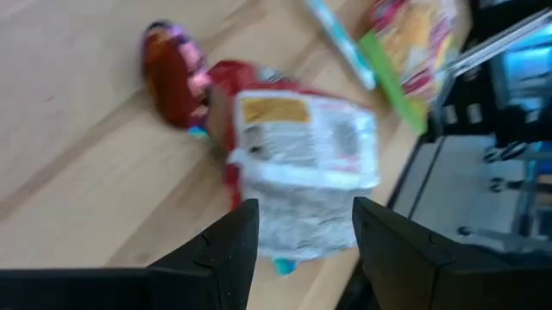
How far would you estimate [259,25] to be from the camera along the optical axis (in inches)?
6.98

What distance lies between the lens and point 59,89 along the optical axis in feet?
0.373

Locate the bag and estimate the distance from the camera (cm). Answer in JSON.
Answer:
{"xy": [301, 155], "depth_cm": 14.4}

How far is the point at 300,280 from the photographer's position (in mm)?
212

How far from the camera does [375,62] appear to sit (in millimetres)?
237

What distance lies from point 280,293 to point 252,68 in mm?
154

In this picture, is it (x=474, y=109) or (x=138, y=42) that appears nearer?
(x=138, y=42)

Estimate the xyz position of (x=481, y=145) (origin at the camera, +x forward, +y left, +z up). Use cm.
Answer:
(342.1, -251.7, 16.0)

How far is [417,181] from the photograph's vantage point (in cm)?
231.4

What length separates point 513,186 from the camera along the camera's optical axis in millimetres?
3454

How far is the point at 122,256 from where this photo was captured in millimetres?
131

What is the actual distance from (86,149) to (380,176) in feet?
0.813

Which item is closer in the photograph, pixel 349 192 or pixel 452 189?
pixel 349 192

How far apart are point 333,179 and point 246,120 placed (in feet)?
0.182

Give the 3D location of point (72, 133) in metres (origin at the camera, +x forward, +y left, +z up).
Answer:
(0.117, 0.087, 0.011)

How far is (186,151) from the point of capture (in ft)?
0.491

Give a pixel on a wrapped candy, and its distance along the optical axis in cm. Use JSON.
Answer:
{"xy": [172, 73], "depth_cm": 12.4}

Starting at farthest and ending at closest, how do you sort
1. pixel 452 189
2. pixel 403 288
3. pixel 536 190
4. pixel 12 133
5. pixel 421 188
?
pixel 536 190
pixel 452 189
pixel 421 188
pixel 12 133
pixel 403 288

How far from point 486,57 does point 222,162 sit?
436 millimetres
